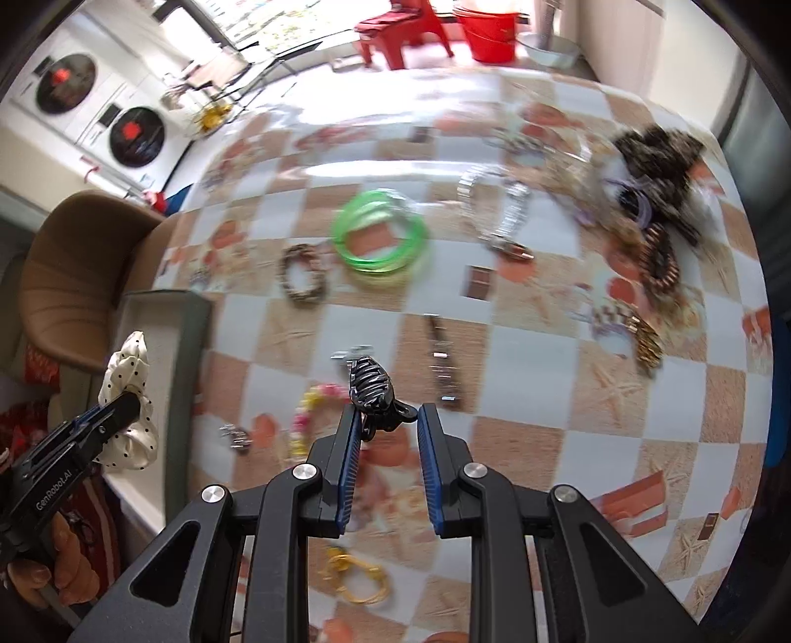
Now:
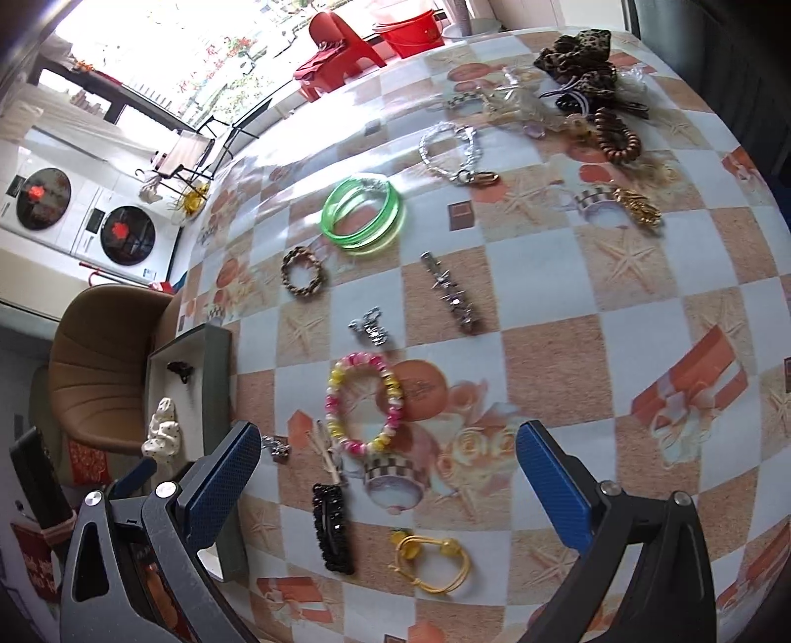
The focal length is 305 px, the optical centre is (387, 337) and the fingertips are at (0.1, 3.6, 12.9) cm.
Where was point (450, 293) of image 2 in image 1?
[440, 365]
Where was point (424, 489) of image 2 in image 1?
[367, 521]
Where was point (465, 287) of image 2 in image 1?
[457, 361]
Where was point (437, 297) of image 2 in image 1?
[428, 363]
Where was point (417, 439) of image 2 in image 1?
[372, 480]
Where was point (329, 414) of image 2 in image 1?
[296, 431]
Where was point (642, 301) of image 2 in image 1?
[607, 432]
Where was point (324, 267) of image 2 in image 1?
[325, 278]
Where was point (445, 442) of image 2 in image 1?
[395, 490]
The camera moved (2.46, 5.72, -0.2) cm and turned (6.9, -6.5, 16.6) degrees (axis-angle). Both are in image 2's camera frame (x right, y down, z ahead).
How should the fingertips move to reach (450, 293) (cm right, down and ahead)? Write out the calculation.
Match in image 1: (440, 365)
Lens distortion: small
Without the rotation = (440, 365) rotated by (-6.9, 6.5, -16.6) degrees = (489, 381)
Disparity in y = 381 - 293 = 88 px
Pixels from centre = 381 - 337 = 44 px
Depth = (focal length * move down - pixels from centre * move ahead) / disparity = (305 * 5.72 - 44 * (-0.2)) / 88 = (1744.6 - (-8.8)) / 88 = 1753.4 / 88 = 19.9 cm
Right of the camera = (x - centre x) * depth / focal length = (450 - 387) * 19.9 / 305 = 4.1 cm
Down from the camera = (y - centre y) * depth / focal length = (293 - 337) * 19.9 / 305 = -2.9 cm
Offset = (right, down, depth) - fingertips = (4.1, -2.9, 19.9) - (0.1, 3.6, 12.9) = (4.0, -6.5, 7.0) cm
Between the fingers? no
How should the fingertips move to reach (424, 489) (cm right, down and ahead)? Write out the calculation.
Match in image 1: (367, 521)
Lens distortion: too large to triangulate
Depth by eye ~ 18.3 cm
Right of the camera ~ 2.4 cm
Down from the camera ~ 10.1 cm
Offset = (right, down, depth) - fingertips = (2.4, 10.1, 18.3) - (0.1, 3.6, 12.9) = (2.3, 6.5, 5.4) cm
Between the fingers? no
